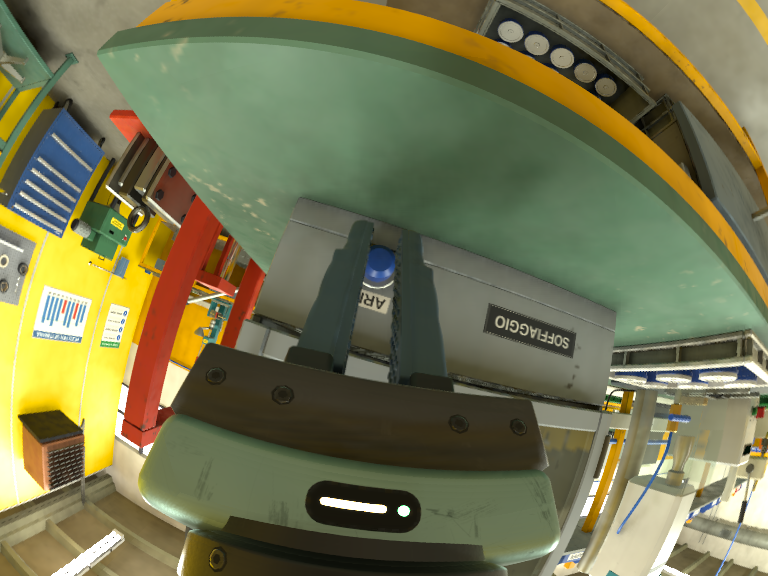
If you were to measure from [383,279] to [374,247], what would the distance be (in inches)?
0.84

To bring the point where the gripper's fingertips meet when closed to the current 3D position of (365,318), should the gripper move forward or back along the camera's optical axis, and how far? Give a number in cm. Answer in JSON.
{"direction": "forward", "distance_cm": 3.0}

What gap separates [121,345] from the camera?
3097 millimetres

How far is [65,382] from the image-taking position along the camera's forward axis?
1989 millimetres

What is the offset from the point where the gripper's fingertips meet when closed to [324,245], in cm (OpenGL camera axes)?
(-4.1, 0.2, -3.7)

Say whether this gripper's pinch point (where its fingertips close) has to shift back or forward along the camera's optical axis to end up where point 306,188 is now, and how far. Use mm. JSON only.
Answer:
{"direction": "forward", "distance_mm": 29}

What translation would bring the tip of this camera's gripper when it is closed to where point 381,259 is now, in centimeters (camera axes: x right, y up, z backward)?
(-0.2, -1.0, -2.1)

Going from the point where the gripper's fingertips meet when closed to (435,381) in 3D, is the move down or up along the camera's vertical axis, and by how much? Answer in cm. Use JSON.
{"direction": "down", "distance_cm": 5.2}

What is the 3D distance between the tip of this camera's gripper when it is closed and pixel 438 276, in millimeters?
60

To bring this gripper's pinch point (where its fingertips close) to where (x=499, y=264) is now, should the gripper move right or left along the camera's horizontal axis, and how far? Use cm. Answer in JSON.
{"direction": "right", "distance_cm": 8.7}

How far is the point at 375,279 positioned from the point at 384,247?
2.1 cm

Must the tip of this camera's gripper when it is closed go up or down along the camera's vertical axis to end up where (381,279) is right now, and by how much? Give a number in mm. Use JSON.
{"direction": "down", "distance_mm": 22}

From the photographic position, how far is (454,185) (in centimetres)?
14.8

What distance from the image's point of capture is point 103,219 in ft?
6.144

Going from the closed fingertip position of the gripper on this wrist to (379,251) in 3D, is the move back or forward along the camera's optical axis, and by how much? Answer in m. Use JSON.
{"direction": "forward", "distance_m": 0.022}

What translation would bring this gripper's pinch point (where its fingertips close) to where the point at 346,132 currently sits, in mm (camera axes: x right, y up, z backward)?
(-19, 47, 36)

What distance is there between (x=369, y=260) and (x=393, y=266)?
1.6 centimetres

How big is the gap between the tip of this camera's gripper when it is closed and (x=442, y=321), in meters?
0.074

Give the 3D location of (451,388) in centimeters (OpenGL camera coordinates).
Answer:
(1.8, -2.7, -7.7)

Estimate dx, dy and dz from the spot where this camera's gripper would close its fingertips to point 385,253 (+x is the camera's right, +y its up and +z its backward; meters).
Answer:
(0.000, -0.006, -0.022)
